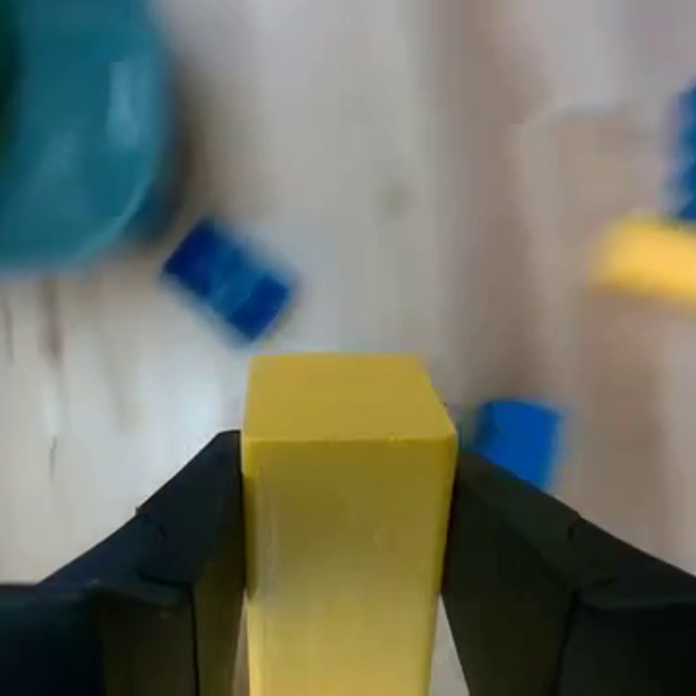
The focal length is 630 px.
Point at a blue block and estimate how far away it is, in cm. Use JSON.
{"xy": [213, 267], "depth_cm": 25.3}
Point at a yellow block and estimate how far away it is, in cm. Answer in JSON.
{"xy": [683, 261], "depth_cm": 23.6}
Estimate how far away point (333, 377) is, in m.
0.11
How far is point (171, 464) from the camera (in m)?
0.28
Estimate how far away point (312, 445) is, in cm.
8.8
